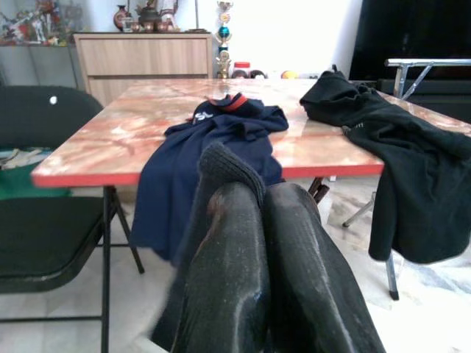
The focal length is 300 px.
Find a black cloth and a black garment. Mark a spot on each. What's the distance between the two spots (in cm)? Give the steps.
Black cloth: at (298, 237), depth ≈ 6.5 cm
Black garment: at (422, 205), depth ≈ 46.4 cm
Gap across the image ≈ 28.2 cm
Depth gap = 46.4 − 6.5 = 39.9 cm
Straight-line distance = √(gap across the image² + depth gap²) = √(28.2² + 39.9²) = 48.9 cm
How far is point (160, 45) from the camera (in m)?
1.286
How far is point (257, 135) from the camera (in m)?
0.511
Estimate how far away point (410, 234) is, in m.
0.500
